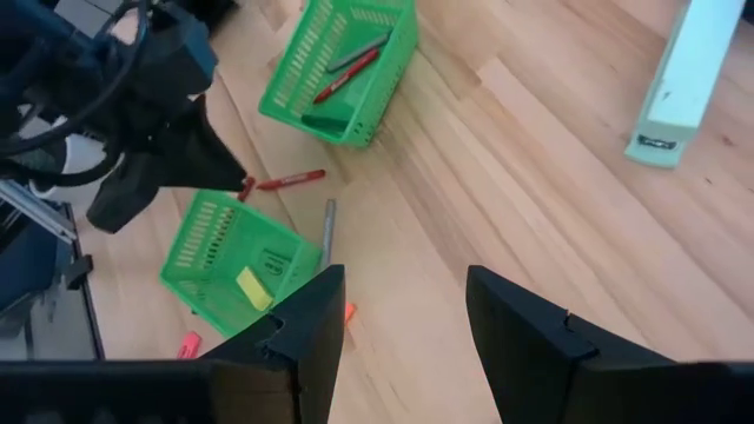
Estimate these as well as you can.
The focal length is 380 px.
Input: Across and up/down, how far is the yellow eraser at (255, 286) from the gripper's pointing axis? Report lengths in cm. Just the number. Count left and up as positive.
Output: 13.4, -15.6
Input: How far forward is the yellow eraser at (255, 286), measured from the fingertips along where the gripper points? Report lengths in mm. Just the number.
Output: 252
